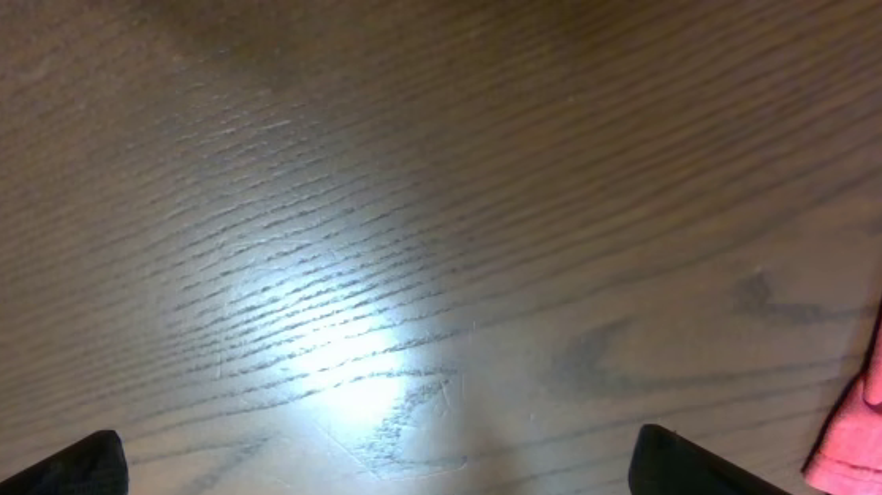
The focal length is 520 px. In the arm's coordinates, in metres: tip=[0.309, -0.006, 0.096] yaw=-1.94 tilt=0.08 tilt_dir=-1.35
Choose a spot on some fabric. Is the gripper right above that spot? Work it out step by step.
Fabric: pixel (844, 473)
Going straight down, the gripper lands at: (356, 268)
Offset right in the picture ≈ 0.231 m
Offset up in the picture ≈ -0.108 m
Picture right, in the arm's axes = (cos(yaw), sin(yaw)) = (cos(-1.94), sin(-1.94)) = (-0.361, -0.933)
Picture up, in the arm's axes = (-sin(yaw), cos(yaw)) = (0.933, -0.361)
Move = offset right × picture right + offset up × picture up = 0.231 × (-0.361, -0.933) + (-0.108) × (0.933, -0.361) = (-0.184, -0.177) m
Goal = tip + move = (0.309, -0.006) + (-0.184, -0.177) = (0.125, -0.183) m
Distance to move = √((-0.184)² + (-0.177)²) = 0.255 m
Lined up (within 0.02 m)? 0.255 ≥ 0.02, so no
